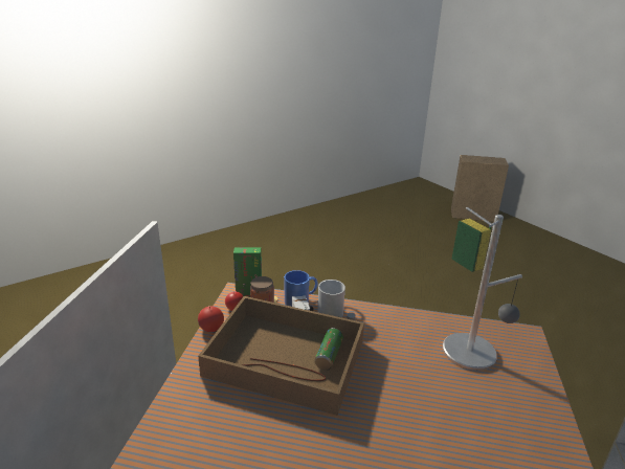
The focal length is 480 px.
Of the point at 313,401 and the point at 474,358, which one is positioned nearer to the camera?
the point at 313,401

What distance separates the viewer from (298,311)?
1.51 m

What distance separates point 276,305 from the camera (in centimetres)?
153.1

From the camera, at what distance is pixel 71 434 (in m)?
1.36

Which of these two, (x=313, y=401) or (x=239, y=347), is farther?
(x=239, y=347)

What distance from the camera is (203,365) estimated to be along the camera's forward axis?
1.33 m

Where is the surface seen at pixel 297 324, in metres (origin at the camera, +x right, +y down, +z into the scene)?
(-0.048, 0.291, 1.539)

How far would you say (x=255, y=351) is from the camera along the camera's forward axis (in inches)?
56.85

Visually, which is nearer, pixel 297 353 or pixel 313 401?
pixel 313 401

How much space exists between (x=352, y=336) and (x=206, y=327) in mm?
451

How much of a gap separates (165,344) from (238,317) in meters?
0.55

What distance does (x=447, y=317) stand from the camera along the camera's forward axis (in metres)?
1.62

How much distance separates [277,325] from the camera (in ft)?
5.11

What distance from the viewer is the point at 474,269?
3.855ft

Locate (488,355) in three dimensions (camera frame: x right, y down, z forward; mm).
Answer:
(518, 361, 1449)

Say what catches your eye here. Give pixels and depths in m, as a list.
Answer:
- can (329,349): 1.387 m
- mug (331,300): 1.549 m
- box (246,268): 1.638 m

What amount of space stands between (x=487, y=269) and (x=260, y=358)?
0.69 metres

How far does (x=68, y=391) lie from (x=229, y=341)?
18.36 inches
